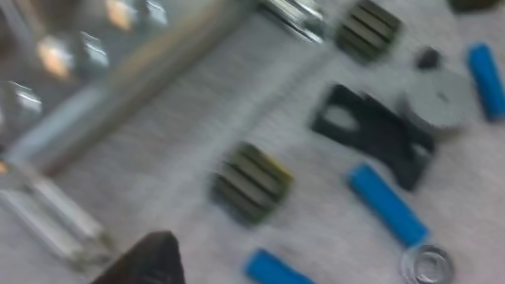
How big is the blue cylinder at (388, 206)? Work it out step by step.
Physical span ~ 6.2 cm
Edge pixels: (353, 169), (422, 242)
Span in the image = sqrt((422 - 353)**2 + (242 - 169)**2) = 100 px
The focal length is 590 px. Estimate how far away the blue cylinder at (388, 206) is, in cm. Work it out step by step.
Depth = focal length * physical span / span in the image = 590 * 6.2 / 100 = 36.6 cm
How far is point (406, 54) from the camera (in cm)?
45.4
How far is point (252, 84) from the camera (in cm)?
42.9
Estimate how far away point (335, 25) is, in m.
0.437
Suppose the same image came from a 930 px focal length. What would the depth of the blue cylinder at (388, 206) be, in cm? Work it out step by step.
Depth = focal length * physical span / span in the image = 930 * 6.2 / 100 = 57.7 cm
